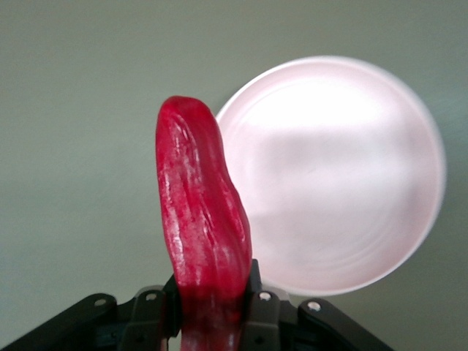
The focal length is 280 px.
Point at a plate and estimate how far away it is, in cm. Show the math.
Pixel: (335, 159)
Edges: (306, 57), (372, 282)
Size in pixels = sqrt((372 - 306)^2 + (282 - 57)^2) = 234 px
True size ≈ 19.6 cm
Distance = focal length * true size / size in pixels = 280 * 19.6 / 234 = 23.5 cm
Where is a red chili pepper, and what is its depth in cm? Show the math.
Pixel: (205, 223)
Edges: (164, 229), (245, 217)
Size in pixels = sqrt((245 - 164)^2 + (229 - 217)^2) = 82 px
True size ≈ 3.4 cm
Distance = focal length * true size / size in pixels = 280 * 3.4 / 82 = 11.6 cm
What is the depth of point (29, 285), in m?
0.29
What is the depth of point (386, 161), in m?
0.24
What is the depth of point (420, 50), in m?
0.24
